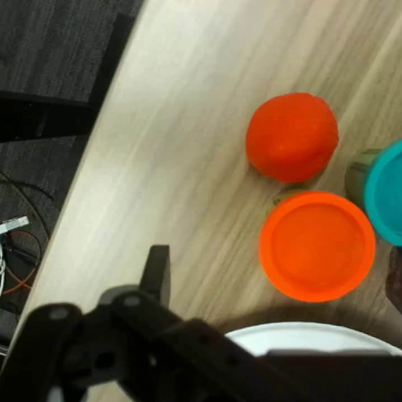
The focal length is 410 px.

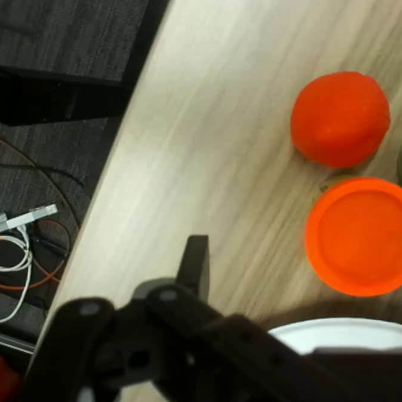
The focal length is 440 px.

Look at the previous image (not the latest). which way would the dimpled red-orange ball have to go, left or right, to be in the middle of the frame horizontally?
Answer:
Left
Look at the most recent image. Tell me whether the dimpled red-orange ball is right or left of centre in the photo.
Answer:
Right
